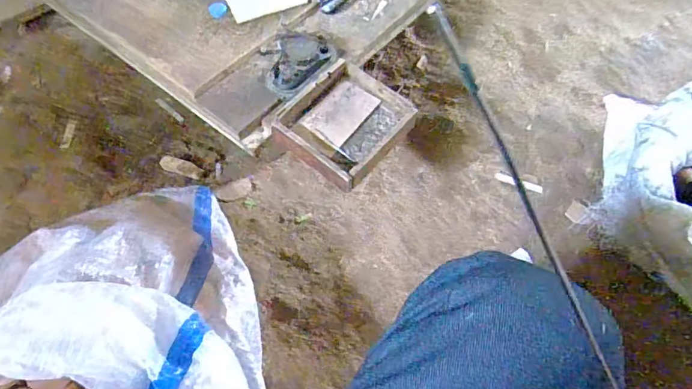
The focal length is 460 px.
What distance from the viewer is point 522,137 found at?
0.823 meters

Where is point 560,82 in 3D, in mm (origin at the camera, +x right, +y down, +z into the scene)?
(404, -211, 869)

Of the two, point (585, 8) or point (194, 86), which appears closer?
point (194, 86)

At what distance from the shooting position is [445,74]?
907mm

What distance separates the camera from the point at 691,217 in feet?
1.910

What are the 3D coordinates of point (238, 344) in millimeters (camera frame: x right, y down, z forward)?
(-130, 182, 560)

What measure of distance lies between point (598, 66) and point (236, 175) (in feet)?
2.339

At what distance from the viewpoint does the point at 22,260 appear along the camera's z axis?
554 millimetres

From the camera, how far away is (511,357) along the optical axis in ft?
1.196

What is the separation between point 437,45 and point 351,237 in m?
0.472

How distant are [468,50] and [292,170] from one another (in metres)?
0.452

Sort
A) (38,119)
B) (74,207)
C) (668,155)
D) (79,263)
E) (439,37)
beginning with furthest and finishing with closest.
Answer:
(439,37) → (38,119) → (74,207) → (668,155) → (79,263)

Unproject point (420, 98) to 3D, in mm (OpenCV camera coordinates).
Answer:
(141, -182, 870)

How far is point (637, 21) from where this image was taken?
97.0cm

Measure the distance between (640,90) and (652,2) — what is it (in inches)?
12.94

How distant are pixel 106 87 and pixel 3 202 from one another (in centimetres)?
27.1

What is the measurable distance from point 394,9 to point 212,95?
0.321 metres

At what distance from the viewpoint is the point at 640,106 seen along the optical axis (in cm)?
73.9

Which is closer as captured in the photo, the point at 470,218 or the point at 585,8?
the point at 470,218

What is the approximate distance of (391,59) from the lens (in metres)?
0.918

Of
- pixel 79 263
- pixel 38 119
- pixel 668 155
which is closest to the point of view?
pixel 79 263

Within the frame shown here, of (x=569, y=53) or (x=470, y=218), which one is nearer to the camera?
(x=470, y=218)

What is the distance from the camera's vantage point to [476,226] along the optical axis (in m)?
0.740
